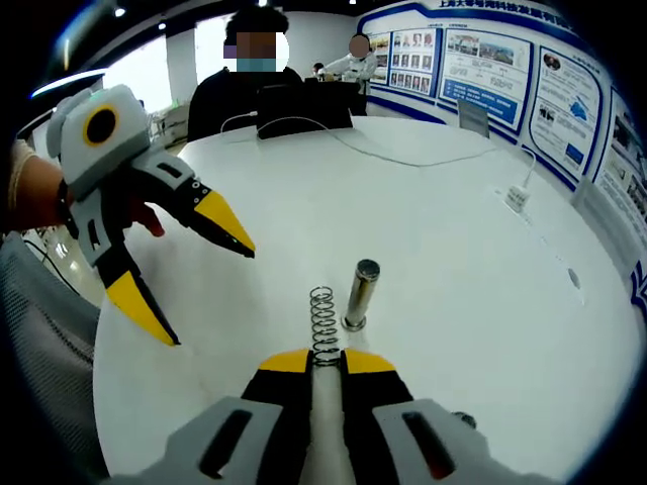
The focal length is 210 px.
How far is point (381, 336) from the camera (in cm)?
12.9
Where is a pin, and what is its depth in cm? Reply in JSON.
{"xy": [359, 293], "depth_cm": 10.2}
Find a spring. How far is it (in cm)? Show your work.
Location: (324, 321)
Edges: (311, 327), (336, 326)
Span in the image = √((336 - 311)² + (327 - 326)²) = 25 px
Actual span ≈ 1.6 cm
Depth = focal length · actual span / span in the image = 210 · 1.6 / 25 = 13.4 cm
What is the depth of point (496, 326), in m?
0.125
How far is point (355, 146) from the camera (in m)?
0.365
